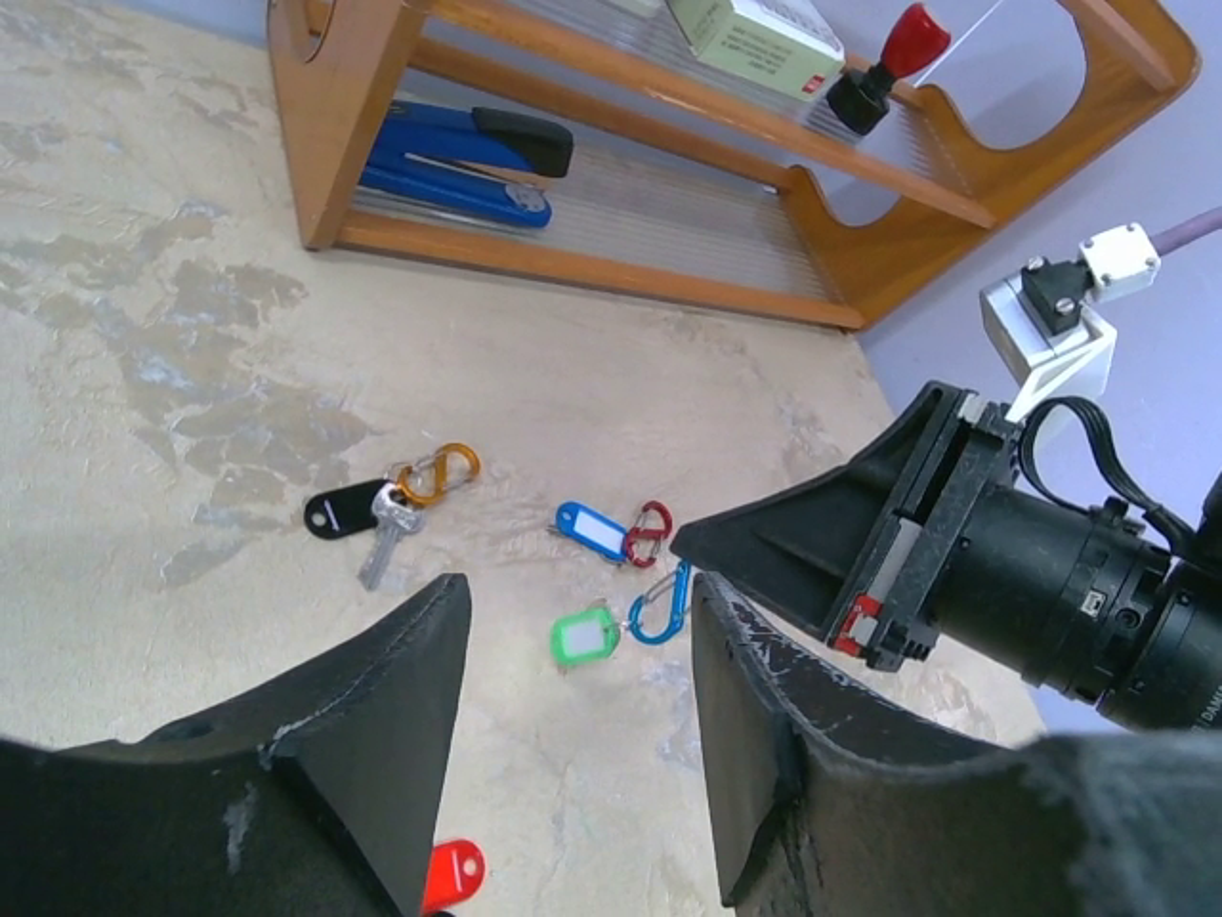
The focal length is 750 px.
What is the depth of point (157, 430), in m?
0.311
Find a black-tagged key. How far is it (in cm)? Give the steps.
Pixel: (350, 511)
Opposite edges: (343, 487), (355, 533)
Apparent size = √((355 - 343)² + (533 - 487)²) = 48 px
Real size ≈ 2.2 cm
Depth = focal length × real size / apparent size = 750 × 2.2 / 48 = 34.4 cm
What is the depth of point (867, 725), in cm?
7.4
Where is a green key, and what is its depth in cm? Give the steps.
Pixel: (583, 635)
Opposite edges: (575, 614), (593, 660)
Apparent size = √((593 - 575)² + (660 - 614)²) = 49 px
Real size ≈ 2.5 cm
Depth = focal length × real size / apparent size = 750 × 2.5 / 49 = 38.3 cm
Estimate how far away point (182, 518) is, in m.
0.300
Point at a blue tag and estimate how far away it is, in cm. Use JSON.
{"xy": [592, 530], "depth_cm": 41.1}
